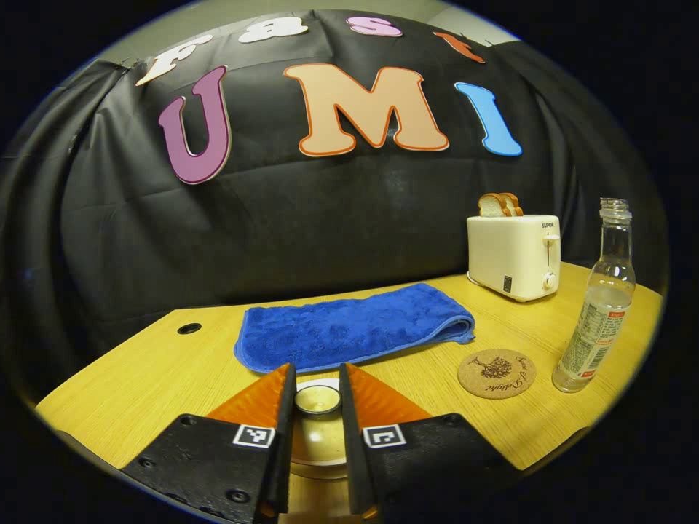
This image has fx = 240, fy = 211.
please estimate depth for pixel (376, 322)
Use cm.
About 29.5 centimeters.
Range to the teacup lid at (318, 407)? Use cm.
It's about 10.5 centimeters away.
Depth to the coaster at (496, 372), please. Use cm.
It's roughly 17.4 centimeters from the lens.
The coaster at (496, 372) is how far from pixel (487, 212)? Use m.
Straight line: 0.350 meters.
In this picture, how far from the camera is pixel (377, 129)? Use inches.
16.5 inches from the camera.
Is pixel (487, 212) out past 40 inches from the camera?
No
